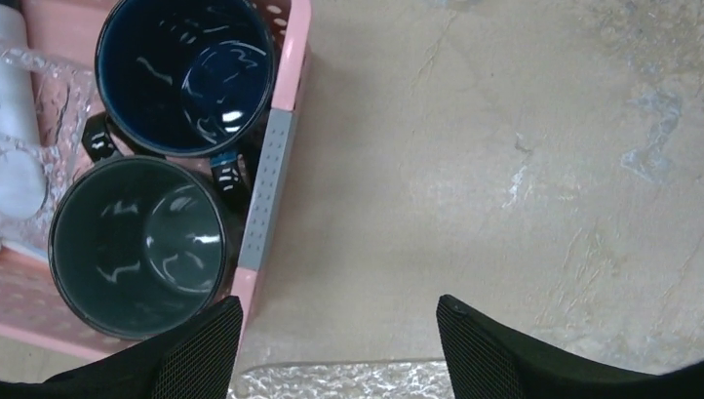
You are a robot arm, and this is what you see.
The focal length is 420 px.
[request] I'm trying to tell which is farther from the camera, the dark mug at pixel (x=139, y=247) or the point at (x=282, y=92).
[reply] the dark mug at pixel (x=139, y=247)
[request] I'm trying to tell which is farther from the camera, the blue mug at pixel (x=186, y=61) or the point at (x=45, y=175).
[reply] the blue mug at pixel (x=186, y=61)
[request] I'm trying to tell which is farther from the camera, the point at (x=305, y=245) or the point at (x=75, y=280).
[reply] the point at (x=305, y=245)
